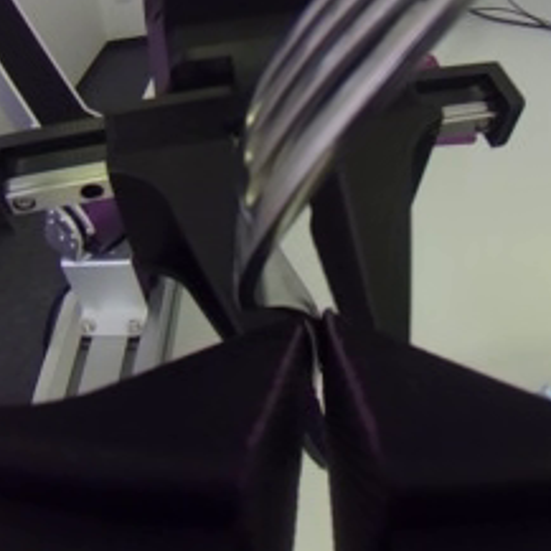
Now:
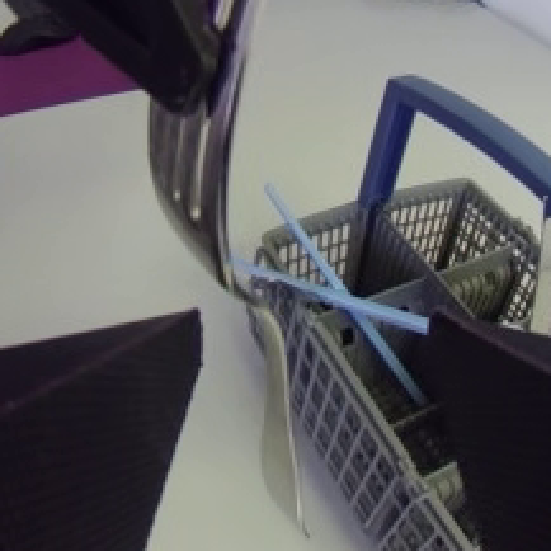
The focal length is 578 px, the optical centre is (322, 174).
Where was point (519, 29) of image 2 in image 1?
out of view
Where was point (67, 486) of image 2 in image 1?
on the gripper
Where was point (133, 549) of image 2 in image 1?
on the gripper
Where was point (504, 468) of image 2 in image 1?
on the gripper
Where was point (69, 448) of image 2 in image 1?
on the gripper
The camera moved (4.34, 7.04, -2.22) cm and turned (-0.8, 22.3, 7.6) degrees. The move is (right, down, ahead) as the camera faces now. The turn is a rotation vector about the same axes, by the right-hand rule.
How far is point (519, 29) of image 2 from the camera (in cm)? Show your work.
In image 1: out of view, so can't triangulate
Depth: about 97.1 cm
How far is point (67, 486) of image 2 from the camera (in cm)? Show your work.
In image 1: it moves with the camera, so can't triangulate
Depth: about 6.3 cm
